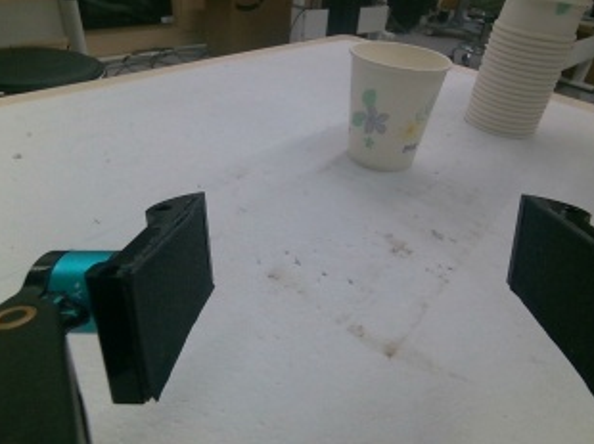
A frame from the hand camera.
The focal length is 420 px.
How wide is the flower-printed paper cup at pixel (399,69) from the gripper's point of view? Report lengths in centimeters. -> 5.7 cm
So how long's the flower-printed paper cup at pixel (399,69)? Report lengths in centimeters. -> 9.7 cm
